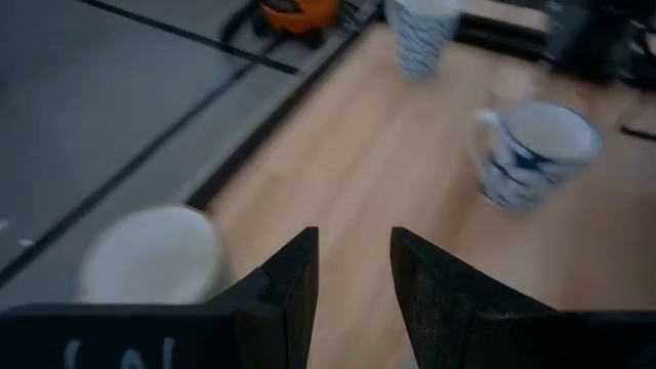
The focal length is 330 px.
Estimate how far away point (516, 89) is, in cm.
52.4
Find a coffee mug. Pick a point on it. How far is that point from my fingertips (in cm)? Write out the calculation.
Where the fingertips would meet: pixel (361, 246), depth ≈ 11.0 cm
Coffee mug: pixel (547, 142), depth ≈ 31.0 cm
Ahead = object depth - fingertip depth = 31.0 - 11.0 = 20.0 cm
Right of the fingertips ≈ 19.5 cm
Down from the fingertips ≈ -6.2 cm
Distance = √(ahead² + right² + down²) = √(20.0² + 19.5² + (-6.2)²) = 28.6 cm
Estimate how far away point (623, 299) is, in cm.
32.7
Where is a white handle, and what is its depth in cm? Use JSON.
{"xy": [486, 117], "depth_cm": 34.5}
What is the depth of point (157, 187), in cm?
147.3
